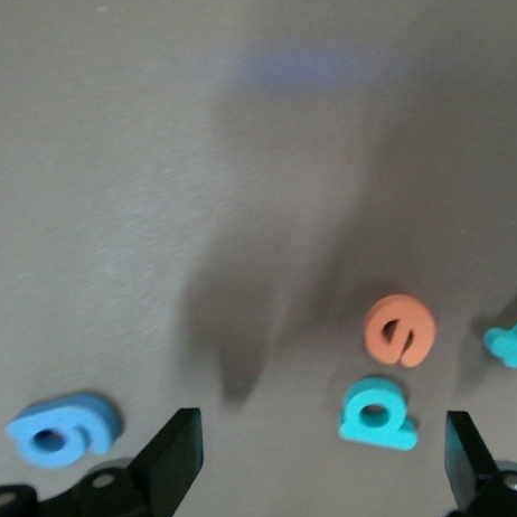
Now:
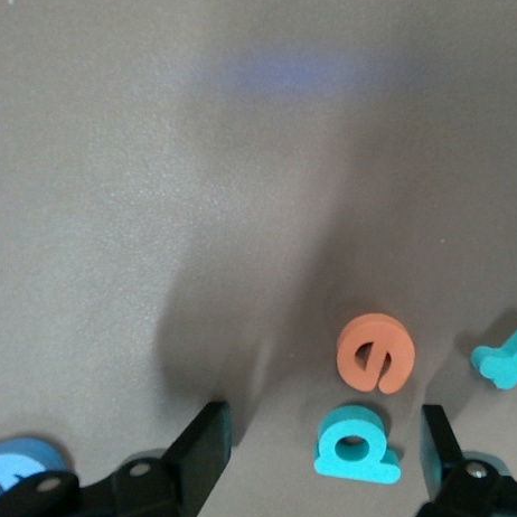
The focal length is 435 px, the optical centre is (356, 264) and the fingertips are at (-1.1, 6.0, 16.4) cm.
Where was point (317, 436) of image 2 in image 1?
[342, 404]
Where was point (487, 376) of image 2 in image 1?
[497, 355]
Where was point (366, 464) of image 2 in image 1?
[386, 431]
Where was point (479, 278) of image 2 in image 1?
[494, 266]
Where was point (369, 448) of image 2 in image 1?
[389, 416]
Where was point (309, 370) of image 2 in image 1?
[336, 344]
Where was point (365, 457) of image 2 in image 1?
[385, 424]
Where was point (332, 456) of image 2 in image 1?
[356, 422]
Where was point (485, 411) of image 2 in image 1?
[494, 387]
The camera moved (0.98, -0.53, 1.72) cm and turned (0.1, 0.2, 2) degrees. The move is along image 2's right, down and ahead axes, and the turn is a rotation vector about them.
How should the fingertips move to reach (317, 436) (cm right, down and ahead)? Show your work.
In image 1: (342, 404)
Lens distortion: small
Corrected for the turn = (342, 404) rotated by (-0.1, -0.2, -2) degrees = (345, 405)
Disparity in y = 405 - 436 = -31 px
Pixels from centre = 405 - 264 = 141 px
Depth = (focal length * move down - pixels from centre * move ahead) / disparity = (435 * (-0.53) - 141 * 1.72) / (-31) = (-230.55 - 242.52) / (-31) = -473.07 / (-31) = 15.3 cm
Right of the camera = (x - centre x) * depth / focal length = (317 - 356) * 15.3 / 435 = -1.4 cm
Down from the camera = (y - centre y) * depth / focal length = (436 - 264) * 15.3 / 435 = 6.0 cm
Offset = (right, down, depth) - fingertips = (-1.4, 6.0, 15.3) - (-1.1, 6.0, 16.4) = (-0.3, 0.0, -1.1) cm
Would the fingertips close on that exact spot? yes
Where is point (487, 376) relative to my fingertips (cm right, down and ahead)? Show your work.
In image 1: (497, 355)
Lens distortion: small
Corrected for the turn = (497, 355) rotated by (-0.1, -0.2, -2) degrees = (498, 351)
Disparity in y = 351 - 376 = -25 px
Pixels from centre = 351 - 264 = 87 px
Depth = (focal length * move down - pixels from centre * move ahead) / disparity = (435 * (-0.53) - 87 * 1.72) / (-25) = (-230.55 - 149.64) / (-25) = -380.19 / (-25) = 15.2 cm
Right of the camera = (x - centre x) * depth / focal length = (487 - 356) * 15.2 / 435 = 4.6 cm
Down from the camera = (y - centre y) * depth / focal length = (376 - 264) * 15.2 / 435 = 3.9 cm
Offset = (right, down, depth) - fingertips = (4.6, 3.9, 15.2) - (-1.1, 6.0, 16.4) = (5.7, -2.1, -1.2) cm
Would the fingertips close on that exact spot? no
